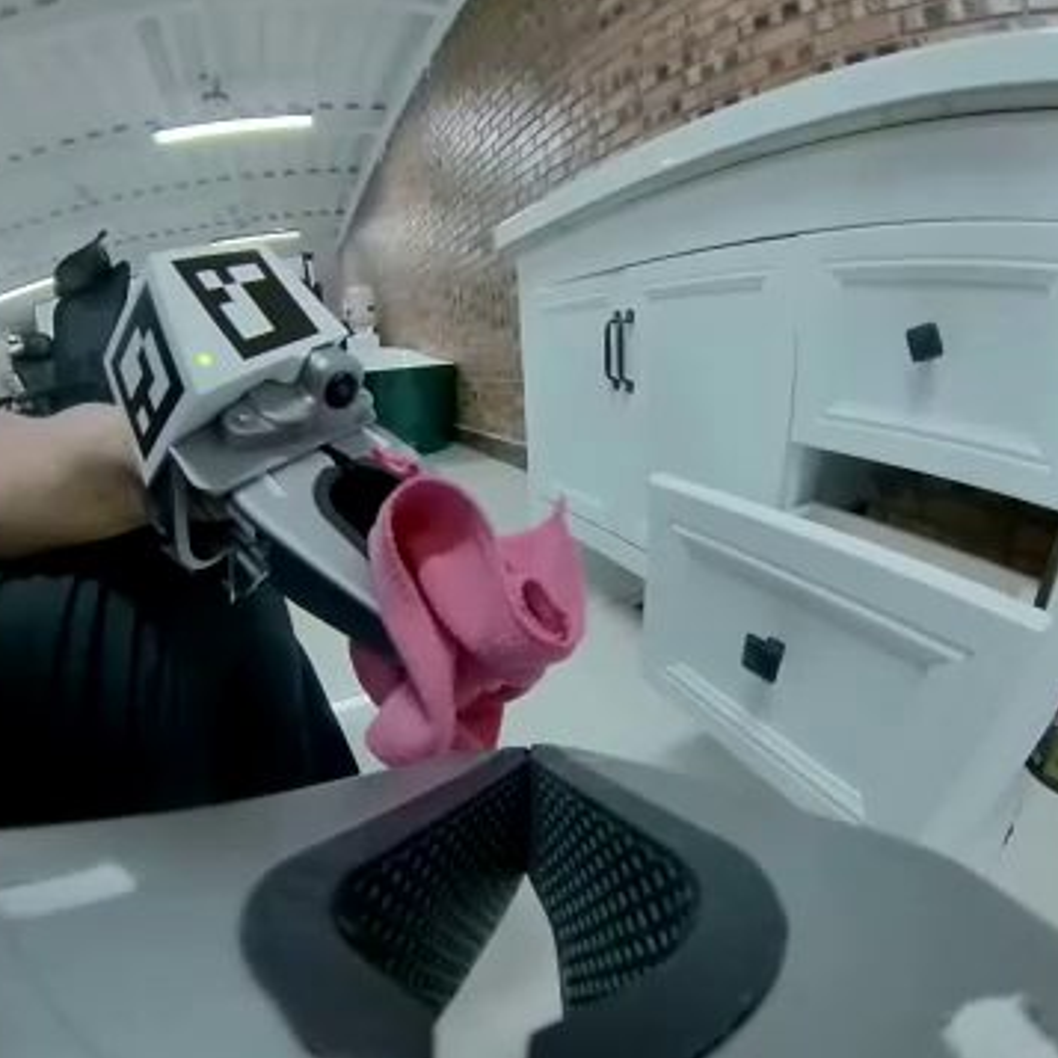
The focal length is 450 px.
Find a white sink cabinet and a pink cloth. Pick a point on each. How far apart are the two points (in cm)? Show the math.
White sink cabinet: pixel (852, 342), depth ≈ 36.3 cm
Pink cloth: pixel (460, 609), depth ≈ 13.7 cm
Offset across the image ≈ 39.7 cm
Depth offset = 36.3 − 13.7 = 22.6 cm
Distance = √(offset across the image² + depth offset²) = √(39.7² + 22.6²) = 45.7 cm
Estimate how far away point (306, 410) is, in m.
0.172
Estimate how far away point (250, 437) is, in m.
0.154
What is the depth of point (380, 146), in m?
3.179
